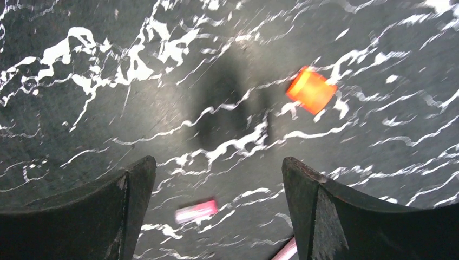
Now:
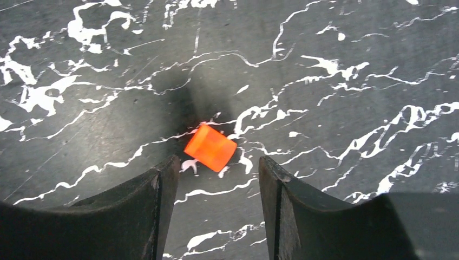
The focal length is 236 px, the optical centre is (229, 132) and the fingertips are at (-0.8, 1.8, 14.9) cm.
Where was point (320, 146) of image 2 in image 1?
[423, 90]
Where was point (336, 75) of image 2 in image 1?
[444, 14]
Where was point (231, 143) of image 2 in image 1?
[330, 86]
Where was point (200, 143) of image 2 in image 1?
[300, 87]
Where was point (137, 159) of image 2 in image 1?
[244, 102]
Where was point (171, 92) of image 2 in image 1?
[276, 39]
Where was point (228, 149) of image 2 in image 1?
[327, 92]
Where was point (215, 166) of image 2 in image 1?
[314, 109]
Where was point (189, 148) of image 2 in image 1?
[291, 91]
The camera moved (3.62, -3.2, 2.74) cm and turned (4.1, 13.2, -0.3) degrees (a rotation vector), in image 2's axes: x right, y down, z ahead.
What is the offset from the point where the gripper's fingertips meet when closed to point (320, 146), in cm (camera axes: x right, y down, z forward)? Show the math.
Match in image 1: (423, 90)
Lens distortion: small
With the camera's turn undone = (423, 90) rotated by (-4.1, -13.2, 0.3) degrees = (344, 113)
Shift in y = 113 - 146 = -33 px
Pixels from centre = 113 - 132 = -19 px
Depth = (focal length · move down - pixels from centre · move ahead) / shift = (236 · (-3.2) - (-19) · 2.74) / (-33) = (-755.2 - (-52.06)) / (-33) = -703.14 / (-33) = 21.3 cm
Right of the camera = (x - centre x) · depth / focal length = (320 - 229) · 21.3 / 236 = 8.2 cm
Down from the camera = (y - centre y) · depth / focal length = (146 - 132) · 21.3 / 236 = 1.3 cm
Offset = (right, down, depth) - fingertips = (8.2, 1.3, 21.3) - (-0.8, 1.8, 14.9) = (9.0, -0.5, 6.4) cm
Between the fingers? no
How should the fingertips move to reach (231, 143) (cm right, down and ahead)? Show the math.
Match in image 1: (330, 86)
Lens distortion: small
With the camera's turn undone = (330, 86) rotated by (-4.1, -13.2, 0.3) degrees = (270, 106)
Shift in x = 270 - 231 = 39 px
Pixels from centre = 270 - 229 = 41 px
Depth = (focal length · move right - pixels from centre · move ahead) / shift = (236 · 3.62 - 41 · 2.74) / 39 = (854.32 - 112.34) / 39 = 741.98 / 39 = 19.0 cm
Right of the camera = (x - centre x) · depth / focal length = (231 - 229) · 19.0 / 236 = 0.2 cm
Down from the camera = (y - centre y) · depth / focal length = (143 - 132) · 19.0 / 236 = 0.9 cm
Offset = (right, down, depth) - fingertips = (0.2, 0.9, 19.0) - (-0.8, 1.8, 14.9) = (1.0, -0.9, 4.1) cm
Between the fingers? no
